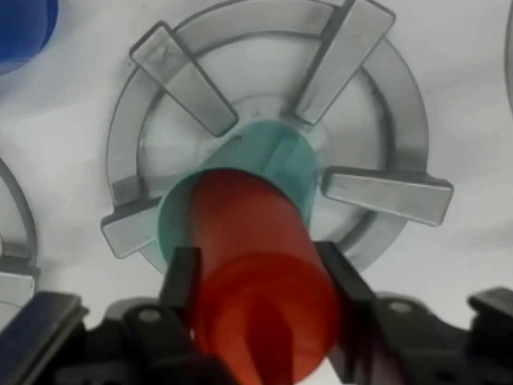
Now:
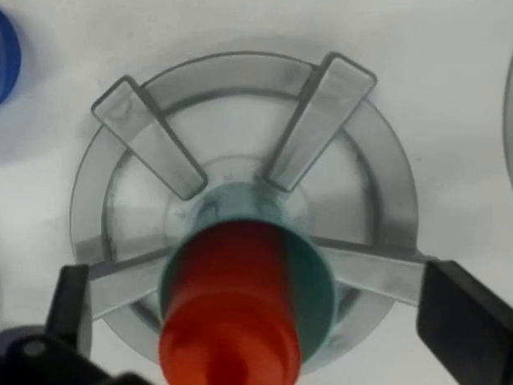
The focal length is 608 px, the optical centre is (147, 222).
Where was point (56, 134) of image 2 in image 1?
[90, 79]
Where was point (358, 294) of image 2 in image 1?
[374, 215]
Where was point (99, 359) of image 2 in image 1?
[135, 290]
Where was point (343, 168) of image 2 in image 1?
[360, 101]
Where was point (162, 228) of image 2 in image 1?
[194, 164]
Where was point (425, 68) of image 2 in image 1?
[435, 5]
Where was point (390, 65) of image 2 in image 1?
[403, 4]
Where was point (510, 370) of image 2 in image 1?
on the gripper
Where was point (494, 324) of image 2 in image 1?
on the gripper
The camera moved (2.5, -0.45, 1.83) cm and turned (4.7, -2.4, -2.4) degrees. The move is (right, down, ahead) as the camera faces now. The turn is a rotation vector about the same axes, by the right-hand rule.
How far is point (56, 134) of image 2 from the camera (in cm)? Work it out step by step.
In image 1: (90, 79)
Lens distortion: small
With the camera's turn undone = (90, 79) rotated by (-4.7, 2.4, 2.4) degrees = (121, 129)
Disparity in x = 121 − 56 = 65 px
Pixels from centre = 121 − 147 = -26 px
Depth = (focal length × move right − pixels from centre × move ahead) ÷ disparity = (608 × 2.5 − (-26) × 1.83) ÷ 65 = (1520 − (-47.58)) ÷ 65 = 1567.58 ÷ 65 = 24.1 cm
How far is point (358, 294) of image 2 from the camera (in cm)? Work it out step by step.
In image 1: (374, 215)
Lens distortion: small
With the camera's turn undone = (374, 215) rotated by (-4.7, 2.4, 2.4) degrees = (403, 276)
Disparity in x = 403 − 358 = 45 px
Pixels from centre = 403 − 147 = 256 px
Depth = (focal length × move right − pixels from centre × move ahead) ÷ disparity = (608 × 2.5 − 256 × 1.83) ÷ 45 = (1520 − 468.48) ÷ 45 = 1051.52 ÷ 45 = 23.4 cm
